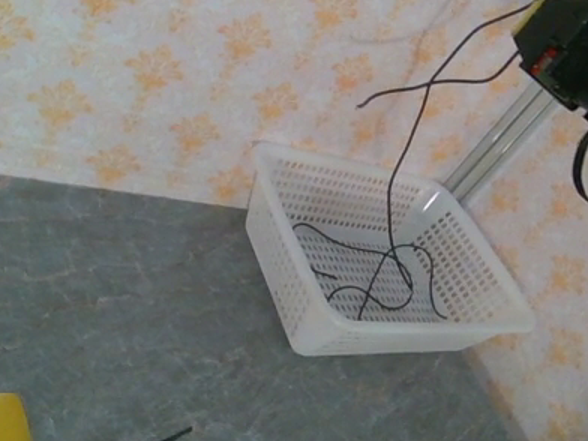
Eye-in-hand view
distance from camera to pixel (104, 189) ... 65.8 centimeters
measured depth of pixel (318, 5) ... 58.4 centimeters
farther one between pixel (41, 227) and pixel (236, 144) ... pixel (236, 144)
true distance pixel (294, 428) to pixel (396, 92) ... 40.2 centimeters
pixel (294, 428) compared to pixel (396, 92), nearer ... pixel (294, 428)
range to pixel (462, 126) ... 80.0 centimeters
dist pixel (41, 227) to pixel (104, 189) ... 9.7 centimeters
